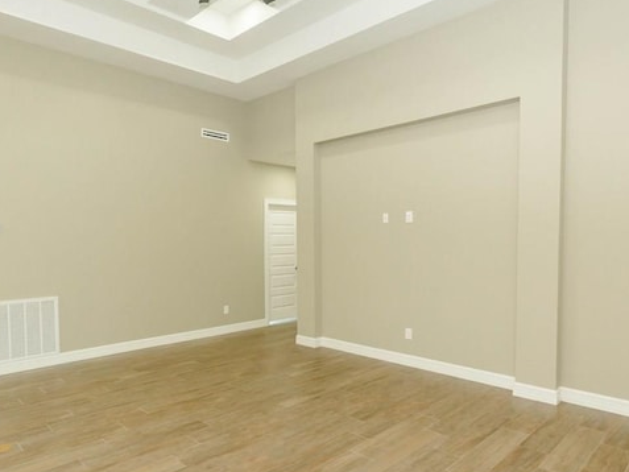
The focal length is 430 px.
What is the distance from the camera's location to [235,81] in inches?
233

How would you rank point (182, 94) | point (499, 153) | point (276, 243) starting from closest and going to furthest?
point (499, 153) → point (182, 94) → point (276, 243)

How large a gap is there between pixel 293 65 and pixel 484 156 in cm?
252

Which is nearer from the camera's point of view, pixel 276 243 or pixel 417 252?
pixel 417 252

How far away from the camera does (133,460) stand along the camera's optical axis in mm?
2611

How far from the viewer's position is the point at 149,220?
18.2 ft

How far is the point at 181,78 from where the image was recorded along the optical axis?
5708mm

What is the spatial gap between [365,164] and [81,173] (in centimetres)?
333

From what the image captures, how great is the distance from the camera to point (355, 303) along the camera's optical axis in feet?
17.3

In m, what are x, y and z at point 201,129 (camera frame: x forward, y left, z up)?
(6.16, 1.63, 1.51)

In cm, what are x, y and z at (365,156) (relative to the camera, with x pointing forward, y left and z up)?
(517, -59, 93)

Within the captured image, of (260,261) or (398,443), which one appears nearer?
(398,443)

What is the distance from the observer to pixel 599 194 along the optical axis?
12.0 ft

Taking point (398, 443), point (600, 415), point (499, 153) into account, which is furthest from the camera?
point (499, 153)

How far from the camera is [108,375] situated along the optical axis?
14.1 feet

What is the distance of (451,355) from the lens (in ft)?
14.6

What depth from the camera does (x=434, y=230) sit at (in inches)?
180

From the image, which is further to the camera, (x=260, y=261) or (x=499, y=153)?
(x=260, y=261)

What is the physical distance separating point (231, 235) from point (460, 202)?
3.42m

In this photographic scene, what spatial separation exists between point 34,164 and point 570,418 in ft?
18.3

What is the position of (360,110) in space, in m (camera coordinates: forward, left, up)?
(5.06, -0.51, 1.43)

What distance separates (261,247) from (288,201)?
38.8 inches

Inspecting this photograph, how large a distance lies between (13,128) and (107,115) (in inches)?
41.2
